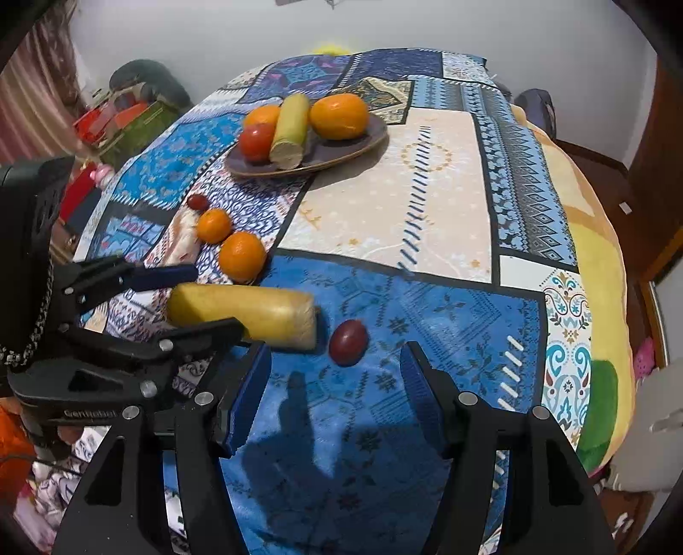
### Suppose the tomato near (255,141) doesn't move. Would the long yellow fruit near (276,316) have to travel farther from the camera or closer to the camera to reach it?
farther

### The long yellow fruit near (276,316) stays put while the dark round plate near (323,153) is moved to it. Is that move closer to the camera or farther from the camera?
closer

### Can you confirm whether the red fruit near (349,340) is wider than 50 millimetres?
No

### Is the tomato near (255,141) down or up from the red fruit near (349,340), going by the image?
up

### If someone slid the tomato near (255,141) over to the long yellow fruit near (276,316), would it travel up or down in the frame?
down

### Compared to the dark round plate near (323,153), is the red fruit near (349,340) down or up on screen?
down

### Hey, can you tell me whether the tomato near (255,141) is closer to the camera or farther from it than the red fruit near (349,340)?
farther

